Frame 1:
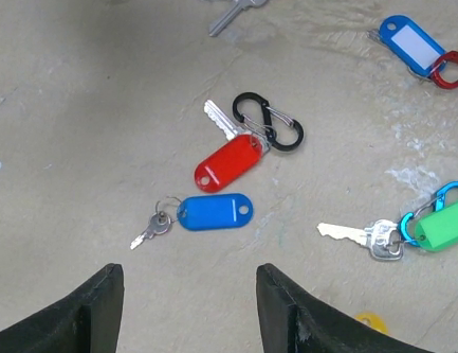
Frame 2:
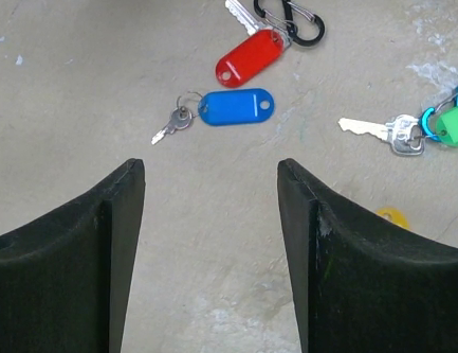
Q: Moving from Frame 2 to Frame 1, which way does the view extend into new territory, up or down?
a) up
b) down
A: a
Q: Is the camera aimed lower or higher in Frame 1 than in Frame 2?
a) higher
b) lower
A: a
